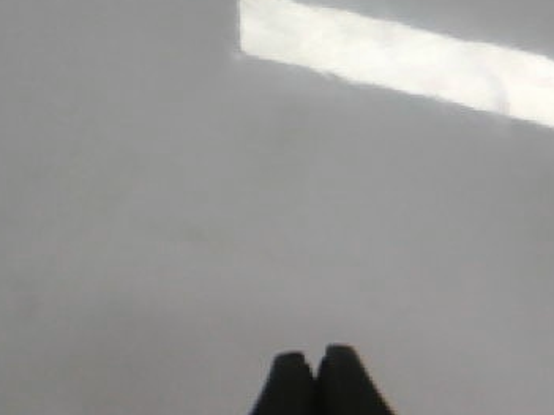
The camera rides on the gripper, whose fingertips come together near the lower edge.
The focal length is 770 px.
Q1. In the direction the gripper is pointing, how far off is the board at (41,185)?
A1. 0.099 m

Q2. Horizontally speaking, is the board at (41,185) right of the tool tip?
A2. No

